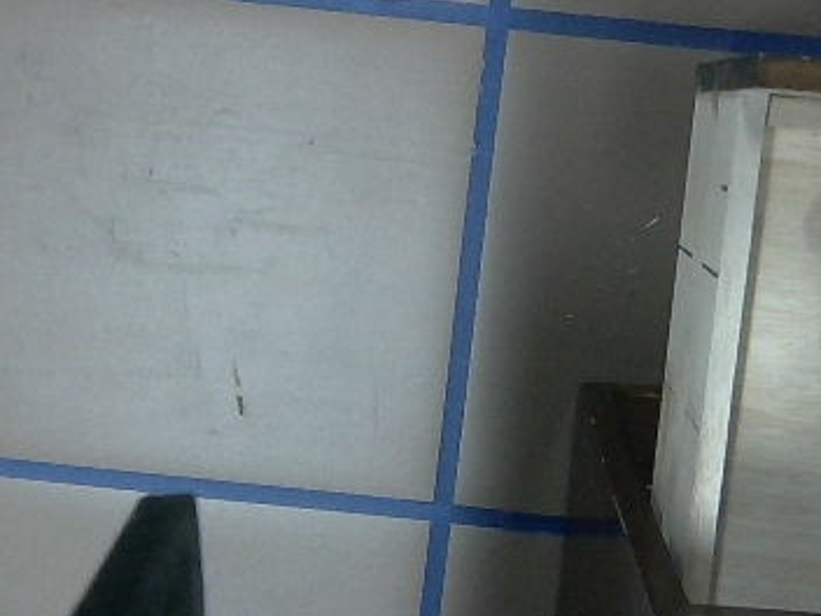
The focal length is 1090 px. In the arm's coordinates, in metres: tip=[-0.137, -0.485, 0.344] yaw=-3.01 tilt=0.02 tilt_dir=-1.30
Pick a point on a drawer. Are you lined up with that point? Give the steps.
Drawer: pixel (780, 334)
Where the gripper would land: (493, 180)
Offset right in the picture ≈ 0.098 m
Offset up in the picture ≈ -0.039 m
Picture right, in the arm's axes = (cos(yaw), sin(yaw)) = (cos(-3.01), sin(-3.01)) = (-0.991, -0.131)
Picture up, in the arm's axes = (-sin(yaw), cos(yaw)) = (0.131, -0.991)
Move = offset right · picture right + offset up · picture up = 0.098 · (-0.991, -0.131) + (-0.039) · (0.131, -0.991) = (-0.102, 0.026) m
New position = tip + move = (-0.137, -0.485) + (-0.102, 0.026) = (-0.239, -0.459) m
Distance to move = √((-0.102)² + 0.026²) = 0.105 m
Lined up (within 0.02 m)? 0.105 ≥ 0.02, so no
